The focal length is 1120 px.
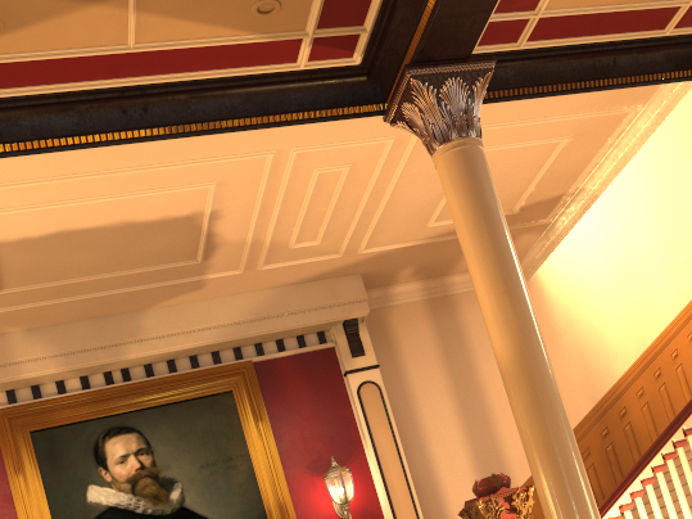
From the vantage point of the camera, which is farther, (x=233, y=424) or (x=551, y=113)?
(x=233, y=424)

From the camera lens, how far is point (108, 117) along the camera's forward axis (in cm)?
790

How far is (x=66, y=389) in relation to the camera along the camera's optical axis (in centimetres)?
1173

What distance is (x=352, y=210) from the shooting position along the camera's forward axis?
35.6ft

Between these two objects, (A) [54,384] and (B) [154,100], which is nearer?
(B) [154,100]

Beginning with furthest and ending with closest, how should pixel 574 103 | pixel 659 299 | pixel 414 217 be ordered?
pixel 659 299 → pixel 414 217 → pixel 574 103

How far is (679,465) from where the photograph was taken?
1167 centimetres

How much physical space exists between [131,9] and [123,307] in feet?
16.0

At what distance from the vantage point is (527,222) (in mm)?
12325

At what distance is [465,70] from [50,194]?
3349 mm

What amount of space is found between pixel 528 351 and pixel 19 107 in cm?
354

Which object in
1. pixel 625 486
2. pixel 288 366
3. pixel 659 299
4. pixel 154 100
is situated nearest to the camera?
pixel 154 100

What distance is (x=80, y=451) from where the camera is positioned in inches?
450

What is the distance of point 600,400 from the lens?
42.8 ft

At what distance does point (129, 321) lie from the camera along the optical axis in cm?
1170

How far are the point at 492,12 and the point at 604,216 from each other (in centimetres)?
703

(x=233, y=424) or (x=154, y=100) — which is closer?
(x=154, y=100)

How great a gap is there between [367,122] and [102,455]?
4468 mm

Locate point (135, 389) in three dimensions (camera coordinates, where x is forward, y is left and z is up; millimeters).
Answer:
(11762, 2103, -1336)

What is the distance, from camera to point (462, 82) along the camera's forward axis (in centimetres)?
796

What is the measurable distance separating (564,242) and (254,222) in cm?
481

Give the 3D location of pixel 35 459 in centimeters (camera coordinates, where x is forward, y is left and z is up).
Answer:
(1132, 298, -196)

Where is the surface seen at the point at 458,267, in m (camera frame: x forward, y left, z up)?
(13.07, -1.28, -0.08)
